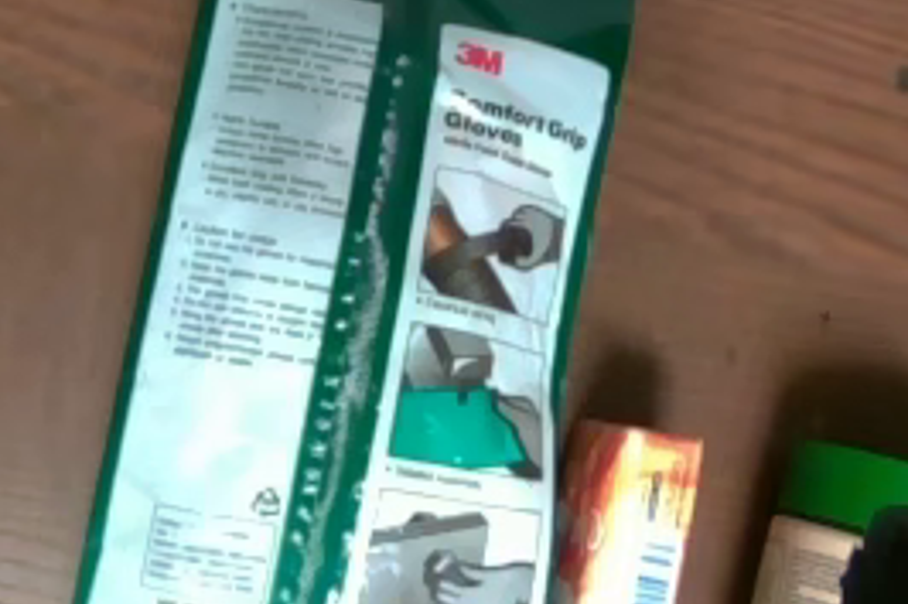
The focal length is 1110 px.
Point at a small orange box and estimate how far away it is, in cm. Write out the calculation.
Pixel: (629, 465)
Endpoints: (561, 552), (676, 571)
Span in the image = sqrt((676 - 561)^2 + (571 - 552)^2) = 117 px
Real span ≈ 3.3 cm
Distance from the camera = focal length * real span / span in the image = 1110 * 3.3 / 117 = 31.3 cm
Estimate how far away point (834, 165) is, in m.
0.402
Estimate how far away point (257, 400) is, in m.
0.314
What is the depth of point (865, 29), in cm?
41.3
